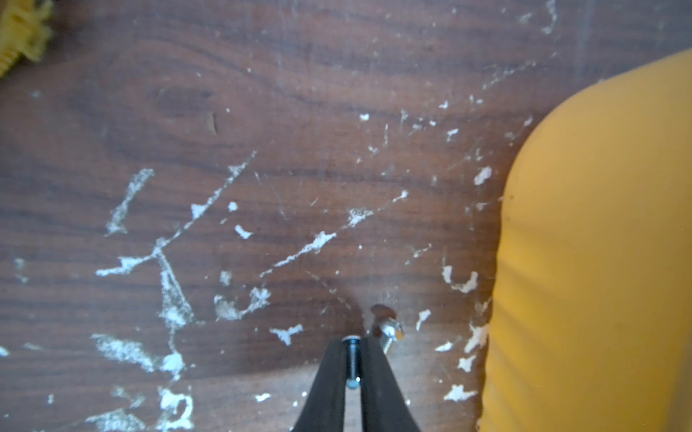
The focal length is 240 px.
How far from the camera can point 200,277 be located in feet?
0.291

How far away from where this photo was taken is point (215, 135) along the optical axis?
0.264 ft

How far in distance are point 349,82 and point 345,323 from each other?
8.5 centimetres

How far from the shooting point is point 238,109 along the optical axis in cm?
8.0

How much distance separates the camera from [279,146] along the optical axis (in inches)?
3.29

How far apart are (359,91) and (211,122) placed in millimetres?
50

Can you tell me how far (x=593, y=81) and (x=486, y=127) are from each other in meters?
0.045

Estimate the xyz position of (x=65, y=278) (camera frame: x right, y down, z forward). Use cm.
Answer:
(-9.8, 2.1, 8.3)

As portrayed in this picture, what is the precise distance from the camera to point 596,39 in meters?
0.090

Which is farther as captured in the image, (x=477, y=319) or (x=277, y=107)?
(x=477, y=319)

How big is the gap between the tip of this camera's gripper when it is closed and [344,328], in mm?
8

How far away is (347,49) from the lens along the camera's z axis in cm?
8.1

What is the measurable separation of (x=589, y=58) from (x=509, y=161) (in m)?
0.045

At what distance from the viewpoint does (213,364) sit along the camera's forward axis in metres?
0.096

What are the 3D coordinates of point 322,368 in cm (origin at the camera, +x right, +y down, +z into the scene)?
(-0.8, 4.6, 7.6)

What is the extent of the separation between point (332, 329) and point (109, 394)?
0.088 metres

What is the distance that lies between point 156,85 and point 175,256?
53 millimetres

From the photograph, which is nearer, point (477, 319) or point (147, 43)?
point (147, 43)

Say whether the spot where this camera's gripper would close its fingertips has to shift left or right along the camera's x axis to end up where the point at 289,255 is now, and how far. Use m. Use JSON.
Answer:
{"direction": "left", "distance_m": 0.022}

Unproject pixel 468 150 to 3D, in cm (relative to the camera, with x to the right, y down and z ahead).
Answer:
(4.5, -2.2, 9.2)

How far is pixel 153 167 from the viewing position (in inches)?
3.15

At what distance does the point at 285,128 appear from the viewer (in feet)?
0.271

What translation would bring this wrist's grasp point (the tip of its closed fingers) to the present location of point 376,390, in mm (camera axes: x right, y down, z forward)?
(8, -4, -28)

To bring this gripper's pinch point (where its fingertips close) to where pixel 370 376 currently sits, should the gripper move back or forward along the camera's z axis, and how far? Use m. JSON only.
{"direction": "back", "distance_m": 0.022}
